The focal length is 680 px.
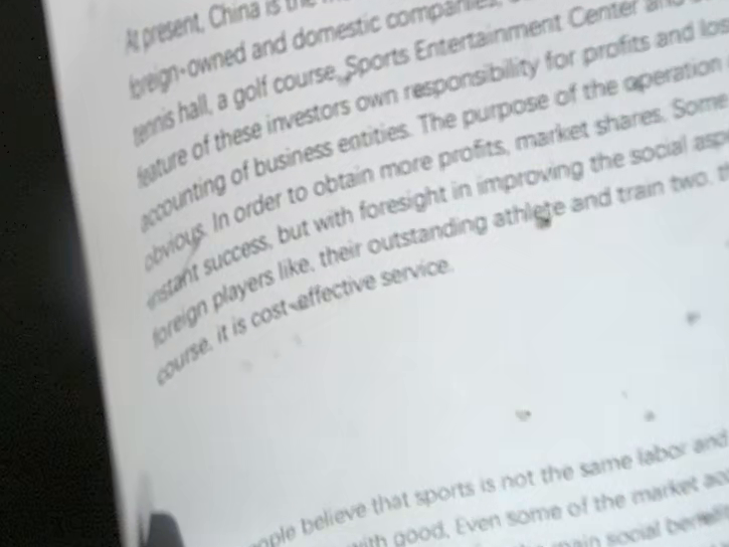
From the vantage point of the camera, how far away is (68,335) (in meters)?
0.10

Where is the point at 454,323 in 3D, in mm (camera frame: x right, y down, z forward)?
(13, 7, 121)

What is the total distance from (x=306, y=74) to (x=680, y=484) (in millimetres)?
95

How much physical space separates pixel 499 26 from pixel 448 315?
43 mm

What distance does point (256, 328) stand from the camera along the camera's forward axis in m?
0.11

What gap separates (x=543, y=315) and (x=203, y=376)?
0.06 metres

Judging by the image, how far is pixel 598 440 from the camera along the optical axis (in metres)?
0.14

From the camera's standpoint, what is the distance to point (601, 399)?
5.32 inches

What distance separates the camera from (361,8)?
102 millimetres

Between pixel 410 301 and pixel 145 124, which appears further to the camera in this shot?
pixel 410 301

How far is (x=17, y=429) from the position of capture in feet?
0.31

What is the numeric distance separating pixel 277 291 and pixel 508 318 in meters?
0.04

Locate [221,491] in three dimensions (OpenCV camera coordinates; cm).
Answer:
(-2.3, 3.2, 11.0)

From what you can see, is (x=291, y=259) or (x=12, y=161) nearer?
(x=12, y=161)

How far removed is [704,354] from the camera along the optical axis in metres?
0.14

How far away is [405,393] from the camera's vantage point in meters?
0.12

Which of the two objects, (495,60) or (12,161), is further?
(495,60)

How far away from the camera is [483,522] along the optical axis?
0.13 meters

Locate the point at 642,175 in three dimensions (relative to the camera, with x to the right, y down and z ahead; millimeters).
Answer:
(42, -16, 128)

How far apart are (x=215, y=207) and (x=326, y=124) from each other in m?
0.02
